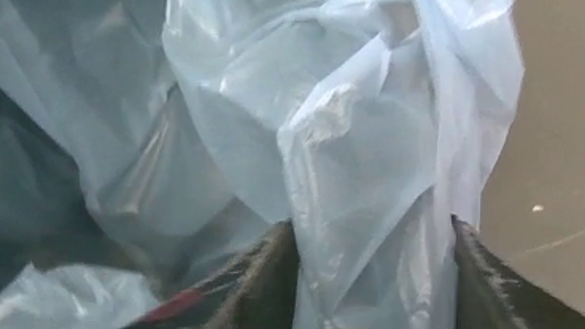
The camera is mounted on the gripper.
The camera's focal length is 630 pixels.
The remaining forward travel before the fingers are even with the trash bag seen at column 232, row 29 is 4cm.
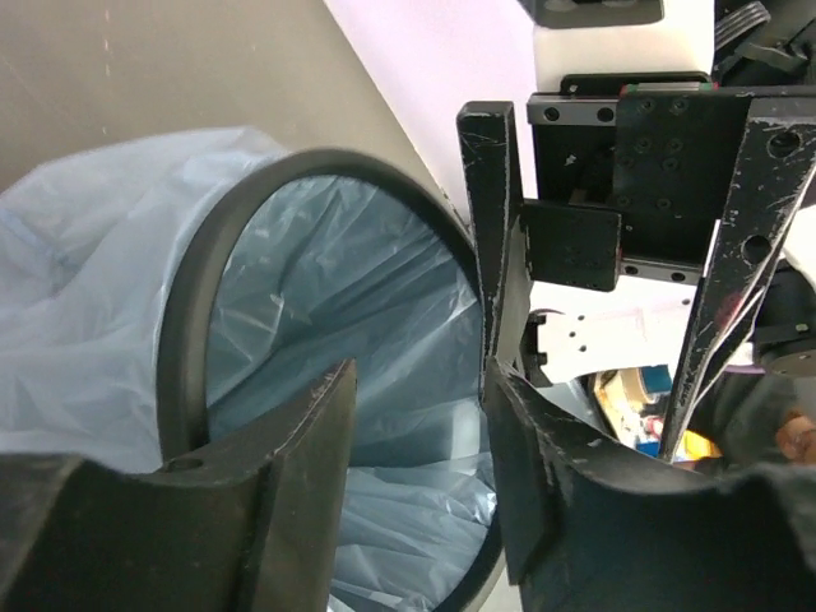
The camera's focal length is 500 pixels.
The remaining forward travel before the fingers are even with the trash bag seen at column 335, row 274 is 10cm.
